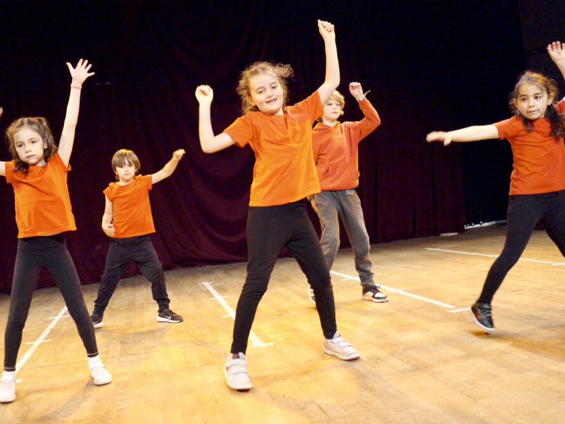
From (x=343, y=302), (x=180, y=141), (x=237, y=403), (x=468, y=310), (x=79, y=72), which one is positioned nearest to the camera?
(x=237, y=403)

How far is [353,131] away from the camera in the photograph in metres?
3.79

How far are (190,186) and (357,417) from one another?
588cm

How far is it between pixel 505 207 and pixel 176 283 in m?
6.50

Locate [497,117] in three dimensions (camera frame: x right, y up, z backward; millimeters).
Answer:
(4020, 1770, -9028)

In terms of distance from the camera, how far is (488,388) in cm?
196

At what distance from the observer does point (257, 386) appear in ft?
7.24

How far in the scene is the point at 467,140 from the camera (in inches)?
104

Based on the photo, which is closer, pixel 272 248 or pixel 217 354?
pixel 272 248

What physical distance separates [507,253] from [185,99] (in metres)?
5.75

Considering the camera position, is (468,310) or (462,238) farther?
(462,238)

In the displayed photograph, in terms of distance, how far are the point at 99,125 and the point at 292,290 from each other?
4.11m

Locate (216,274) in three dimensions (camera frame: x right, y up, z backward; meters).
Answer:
(-0.88, -0.83, -6.26)

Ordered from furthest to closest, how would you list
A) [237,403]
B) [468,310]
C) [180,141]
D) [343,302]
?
[180,141] → [343,302] → [468,310] → [237,403]

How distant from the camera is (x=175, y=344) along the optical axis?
10.1 ft

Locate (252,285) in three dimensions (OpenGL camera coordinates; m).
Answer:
(-0.14, -0.35, -2.25)

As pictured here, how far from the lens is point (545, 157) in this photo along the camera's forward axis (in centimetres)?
266

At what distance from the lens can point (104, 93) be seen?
6903 millimetres

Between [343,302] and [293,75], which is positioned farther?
[293,75]

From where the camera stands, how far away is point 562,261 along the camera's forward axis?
4.51 metres

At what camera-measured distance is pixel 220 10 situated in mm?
7382

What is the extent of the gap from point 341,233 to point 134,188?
4.69m

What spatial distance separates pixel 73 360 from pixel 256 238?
1593 mm
